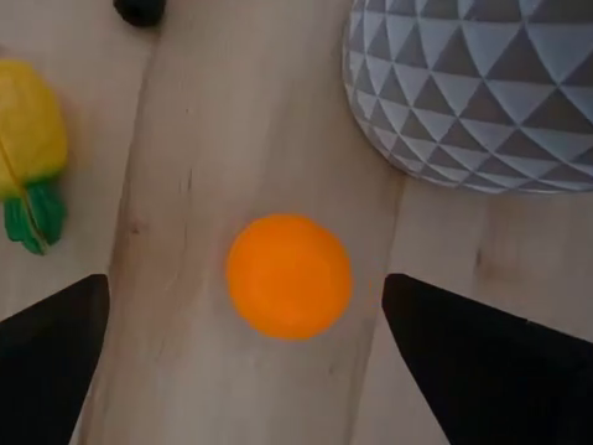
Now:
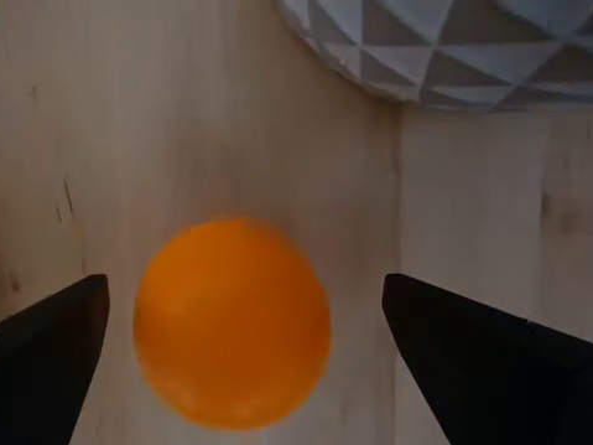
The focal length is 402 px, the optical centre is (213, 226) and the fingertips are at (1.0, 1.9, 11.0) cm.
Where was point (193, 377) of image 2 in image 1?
[270, 294]
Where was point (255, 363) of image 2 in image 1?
[308, 294]
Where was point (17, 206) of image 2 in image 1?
[154, 178]
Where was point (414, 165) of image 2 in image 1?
[406, 213]
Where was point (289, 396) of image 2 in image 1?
[323, 319]
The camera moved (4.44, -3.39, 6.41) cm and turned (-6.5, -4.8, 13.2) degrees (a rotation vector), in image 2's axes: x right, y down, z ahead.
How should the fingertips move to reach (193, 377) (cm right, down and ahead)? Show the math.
In image 1: (270, 294)
Lens distortion: small
Corrected for the turn = (270, 294) rotated by (6.5, 4.8, -13.2) degrees = (313, 230)
Disparity in y = 230 - 377 = -147 px
Pixels from centre = 230 - 226 = 4 px
Depth = (focal length × move down - pixels from centre × move ahead) / disparity = (402 × (-3.39) - 4 × 6.41) / (-147) = (-1362.78 - 25.64) / (-147) = -1388.42 / (-147) = 9.4 cm
Right of the camera = (x - centre x) × depth / focal length = (193 - 213) × 9.4 / 402 = -0.5 cm
Down from the camera = (y - centre y) × depth / focal length = (377 - 226) × 9.4 / 402 = 3.5 cm
From the fingertips = (right, down, depth) - fingertips = (-0.5, 3.5, 9.4) - (1.0, 1.9, 11.0) = (-1.5, 1.6, -1.6) cm
Between the fingers? maybe
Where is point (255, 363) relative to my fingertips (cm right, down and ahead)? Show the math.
In image 1: (308, 294)
Lens distortion: small
Corrected for the turn = (308, 294) rotated by (6.5, 4.8, -13.2) degrees = (351, 222)
Disparity in y = 222 - 363 = -141 px
Pixels from centre = 222 - 226 = -4 px
Depth = (focal length × move down - pixels from centre × move ahead) / disparity = (402 × (-3.39) - (-4) × 6.41) / (-141) = (-1362.78 - (-25.64)) / (-141) = -1337.14 / (-141) = 9.5 cm
Right of the camera = (x - centre x) × depth / focal length = (255 - 213) × 9.5 / 402 = 1.0 cm
Down from the camera = (y - centre y) × depth / focal length = (363 - 226) × 9.5 / 402 = 3.2 cm
From the fingertips = (right, down, depth) - fingertips = (1.0, 3.2, 9.5) - (1.0, 1.9, 11.0) = (0.0, 1.3, -1.5) cm
Between the fingers? yes
